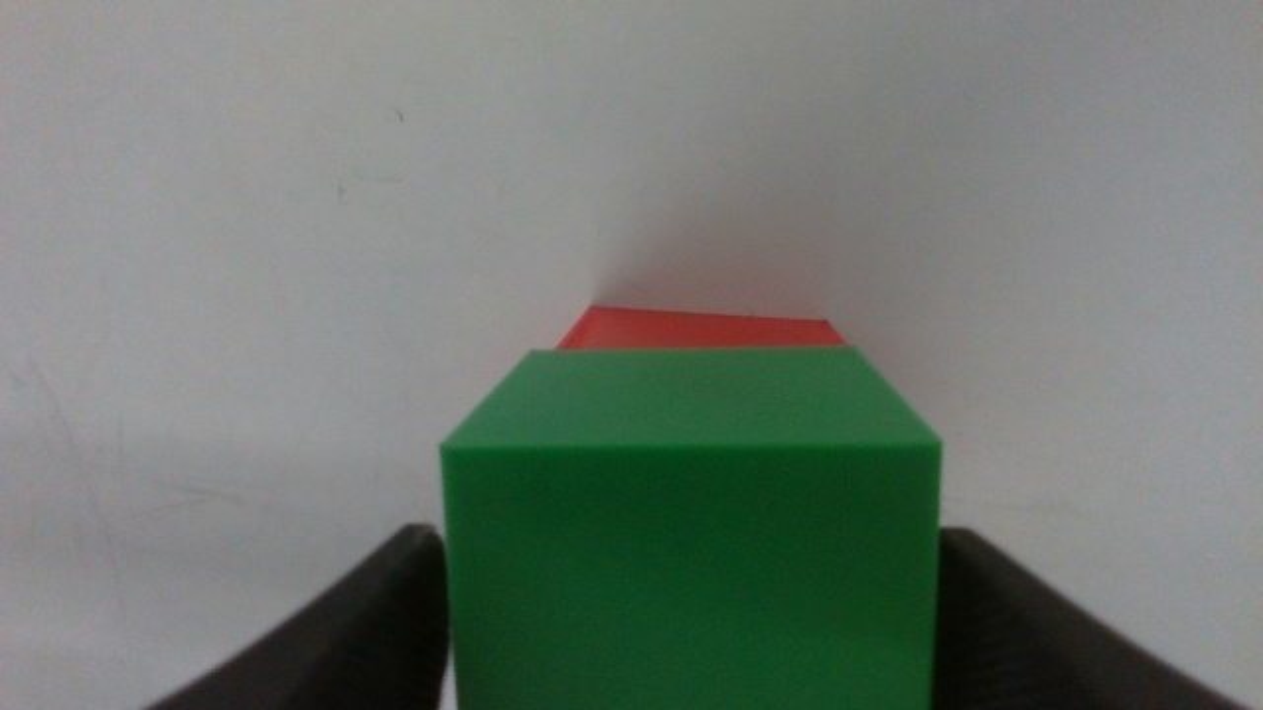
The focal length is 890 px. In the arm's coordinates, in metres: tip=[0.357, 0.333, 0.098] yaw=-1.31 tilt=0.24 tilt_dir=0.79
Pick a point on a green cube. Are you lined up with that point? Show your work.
Green cube: pixel (691, 543)
Spot straight below the gripper: (680, 591)
Offset right in the image ≈ 0.002 m
Offset up in the image ≈ 0.015 m
Image right, in the arm's axes = (cos(yaw), sin(yaw)) = (cos(-1.31), sin(-1.31)) = (0.258, -0.966)
Image up, in the arm's axes = (-sin(yaw), cos(yaw)) = (0.966, 0.258)
Move = offset right × image right + offset up × image up = 0.002 × (0.258, -0.966) + 0.015 × (0.966, 0.258) = (0.015, 0.002) m
Goal = tip + move = (0.357, 0.333) + (0.015, 0.002) = (0.372, 0.335) m
Length of the move = √(0.015² + 0.002²) = 0.015 m
Lined up (within 0.02 m)? 0.015 < 0.02, so yes
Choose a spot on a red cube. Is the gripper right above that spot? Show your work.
Red cube: pixel (701, 330)
Spot straight below the gripper: (680, 591)
Offset right in the image ≈ -0.001 m
Offset up in the image ≈ 0.028 m
Image right, in the arm's axes = (cos(yaw), sin(yaw)) = (cos(-1.31), sin(-1.31)) = (0.258, -0.966)
Image up, in the arm's axes = (-sin(yaw), cos(yaw)) = (0.966, 0.258)
Move = offset right × image right + offset up × image up = -0.001 × (0.258, -0.966) + 0.028 × (0.966, 0.258) = (0.027, 0.008) m
Goal = tip + move = (0.357, 0.333) + (0.027, 0.008) = (0.384, 0.341) m
Length of the move = √(0.027² + 0.008²) = 0.028 m
Lined up (within 0.02 m)? 0.028 ≥ 0.02, so no
